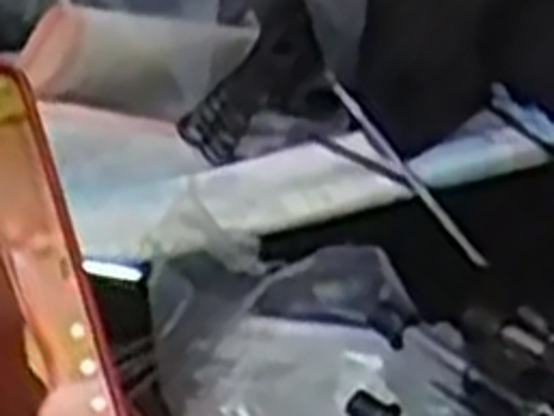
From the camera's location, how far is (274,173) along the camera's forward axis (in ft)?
2.367

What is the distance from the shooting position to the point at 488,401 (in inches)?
22.59

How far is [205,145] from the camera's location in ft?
2.467

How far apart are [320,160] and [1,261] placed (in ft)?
0.920

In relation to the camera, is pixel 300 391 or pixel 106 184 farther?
pixel 106 184

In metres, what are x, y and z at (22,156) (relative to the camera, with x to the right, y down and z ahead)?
(-0.080, -0.016, 0.477)

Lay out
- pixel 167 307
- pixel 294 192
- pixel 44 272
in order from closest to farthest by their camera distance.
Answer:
pixel 44 272
pixel 167 307
pixel 294 192

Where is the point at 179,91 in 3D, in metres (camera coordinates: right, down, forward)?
(-0.049, -0.058, 0.759)

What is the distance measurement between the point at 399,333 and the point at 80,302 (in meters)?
0.169

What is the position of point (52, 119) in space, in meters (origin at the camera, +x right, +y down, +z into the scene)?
(-0.112, -0.044, 0.753)

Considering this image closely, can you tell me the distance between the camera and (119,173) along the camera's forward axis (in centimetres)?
74.2

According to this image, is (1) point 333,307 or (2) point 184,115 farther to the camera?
(2) point 184,115

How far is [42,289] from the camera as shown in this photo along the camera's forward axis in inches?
18.51

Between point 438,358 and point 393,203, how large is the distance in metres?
0.132

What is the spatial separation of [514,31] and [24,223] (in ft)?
1.177

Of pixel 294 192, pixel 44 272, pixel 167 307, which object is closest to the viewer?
pixel 44 272

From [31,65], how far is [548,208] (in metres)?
0.259

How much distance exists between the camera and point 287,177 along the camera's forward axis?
2.361 feet

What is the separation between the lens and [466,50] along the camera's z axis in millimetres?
728

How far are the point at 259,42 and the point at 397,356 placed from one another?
0.818 feet

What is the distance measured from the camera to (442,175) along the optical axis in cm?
74.4

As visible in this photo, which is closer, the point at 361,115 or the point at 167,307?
the point at 167,307

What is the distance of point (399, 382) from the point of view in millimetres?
600
